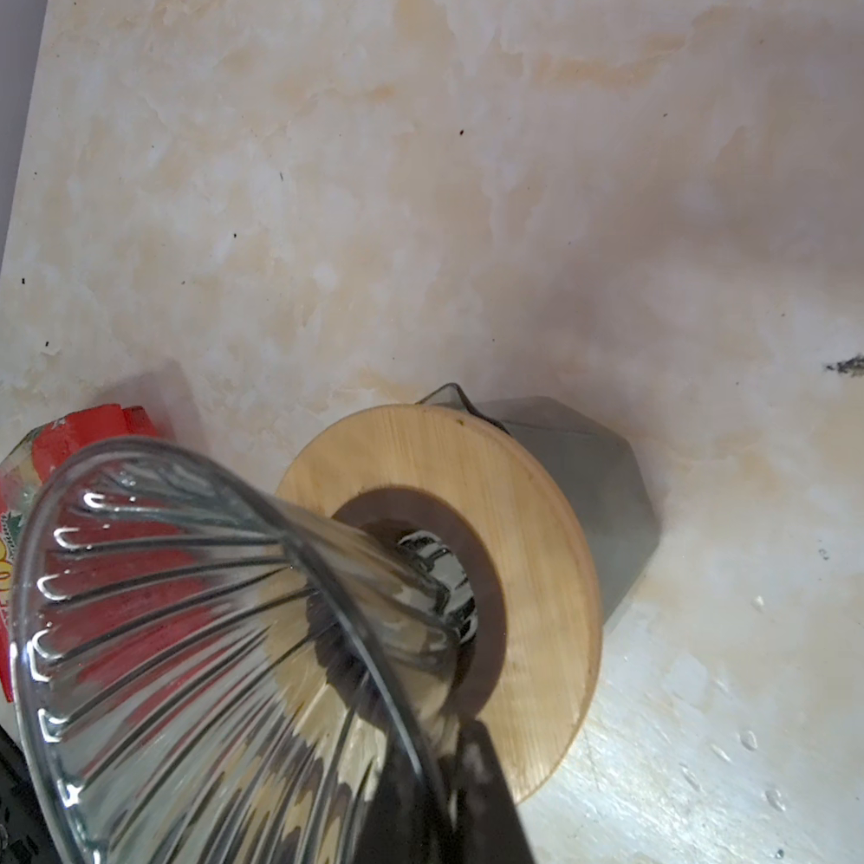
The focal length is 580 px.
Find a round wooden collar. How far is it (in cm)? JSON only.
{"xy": [432, 455], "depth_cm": 14.7}
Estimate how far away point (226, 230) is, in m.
0.331
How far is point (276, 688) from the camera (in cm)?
14.4
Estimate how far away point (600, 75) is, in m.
0.232
